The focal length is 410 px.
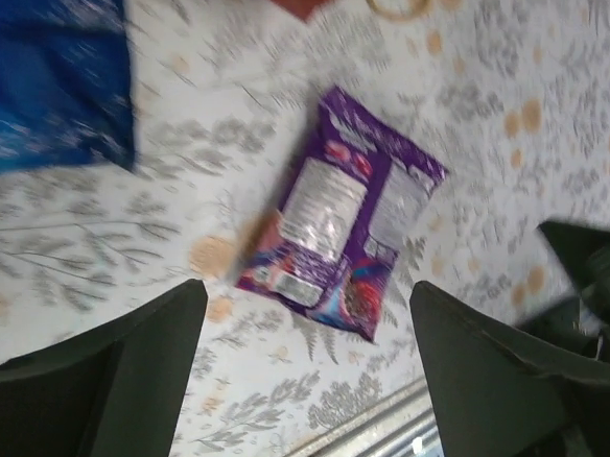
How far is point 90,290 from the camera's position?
242 millimetres

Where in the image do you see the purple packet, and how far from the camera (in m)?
(346, 227), 0.297 m

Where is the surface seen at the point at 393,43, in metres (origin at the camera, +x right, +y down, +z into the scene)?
(0.074, -0.156, 0.341)

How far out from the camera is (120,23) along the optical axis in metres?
0.223

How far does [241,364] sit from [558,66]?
49.3 cm

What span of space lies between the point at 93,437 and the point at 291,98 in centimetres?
26.0

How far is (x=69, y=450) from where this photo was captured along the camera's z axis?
70 mm

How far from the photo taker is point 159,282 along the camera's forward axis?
10.30 inches

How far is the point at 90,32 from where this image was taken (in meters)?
0.216

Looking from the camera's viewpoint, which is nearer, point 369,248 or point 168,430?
point 168,430

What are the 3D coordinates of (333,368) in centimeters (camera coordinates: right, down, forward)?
(2.5, 12.1, 34.5)

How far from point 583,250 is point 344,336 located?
19.1 cm

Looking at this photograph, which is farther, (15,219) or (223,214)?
(223,214)

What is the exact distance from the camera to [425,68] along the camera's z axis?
36.3 centimetres

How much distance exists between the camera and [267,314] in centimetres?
30.6

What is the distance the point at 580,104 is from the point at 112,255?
0.573 metres

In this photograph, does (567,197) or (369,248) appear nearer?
(369,248)

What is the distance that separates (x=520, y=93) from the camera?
0.443 m
